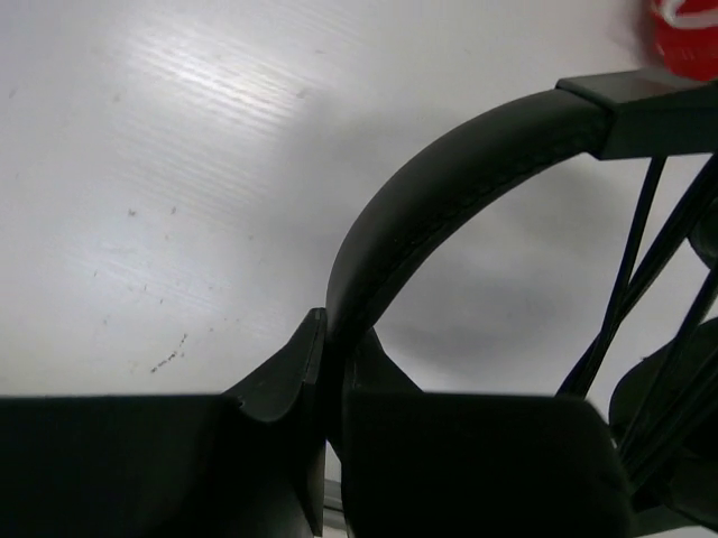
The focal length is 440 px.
If you stretched a string from point 174,246 straight to point 522,189, how long would it be? Answer in a sentence.
Answer: That's roughly 240 millimeters.
Judge whether point 146,116 lies more than 200 millimeters away from the camera.
Answer: yes
In this picture, how far from the camera is point 522,189? Answer in a sentence.
Answer: The depth is 307 millimeters.
what depth is point 296,141 at
Answer in a sentence.
Answer: It's roughly 278 millimeters from the lens.
Can you tell how far point 103,166 is from the camera? Tell me briefly.
Answer: 269 millimeters, roughly.
